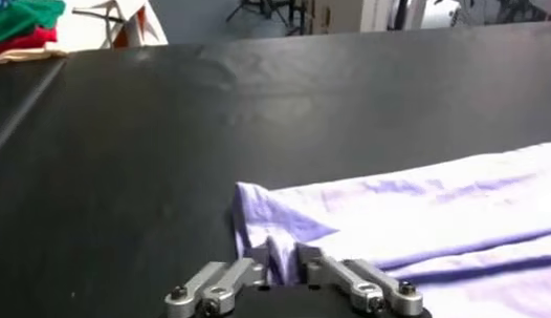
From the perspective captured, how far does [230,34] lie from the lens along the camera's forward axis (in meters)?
2.961

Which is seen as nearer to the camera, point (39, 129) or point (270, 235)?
point (270, 235)

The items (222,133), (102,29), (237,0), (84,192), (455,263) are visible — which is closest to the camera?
(455,263)

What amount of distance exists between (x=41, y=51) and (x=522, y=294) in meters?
0.665

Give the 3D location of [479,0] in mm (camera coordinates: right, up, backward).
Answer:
(2054, 1591, -3539)

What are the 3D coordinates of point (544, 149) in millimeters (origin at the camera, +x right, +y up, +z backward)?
(255, 9, -330)

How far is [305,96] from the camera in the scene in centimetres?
43.9

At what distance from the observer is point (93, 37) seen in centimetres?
63.0

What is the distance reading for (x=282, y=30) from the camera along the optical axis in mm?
3027

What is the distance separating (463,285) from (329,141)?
181mm

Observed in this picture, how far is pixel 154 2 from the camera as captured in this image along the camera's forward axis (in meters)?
3.737

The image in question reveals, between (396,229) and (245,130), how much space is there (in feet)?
0.627

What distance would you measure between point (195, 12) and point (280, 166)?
355.1 centimetres

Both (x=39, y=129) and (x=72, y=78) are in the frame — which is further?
(x=72, y=78)

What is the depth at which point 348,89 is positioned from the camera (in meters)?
0.452

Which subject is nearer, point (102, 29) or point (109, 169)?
point (109, 169)

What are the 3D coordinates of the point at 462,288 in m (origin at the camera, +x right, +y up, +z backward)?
(0.132, -0.091, -0.241)

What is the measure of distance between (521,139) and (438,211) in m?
0.168

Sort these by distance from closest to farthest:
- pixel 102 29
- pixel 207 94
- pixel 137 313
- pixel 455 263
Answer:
pixel 137 313 < pixel 455 263 < pixel 207 94 < pixel 102 29

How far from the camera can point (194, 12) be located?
3.463m

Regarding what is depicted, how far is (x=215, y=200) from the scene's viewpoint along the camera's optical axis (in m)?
0.297

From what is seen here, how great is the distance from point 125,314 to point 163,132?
20.9 cm

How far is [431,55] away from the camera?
1.759ft
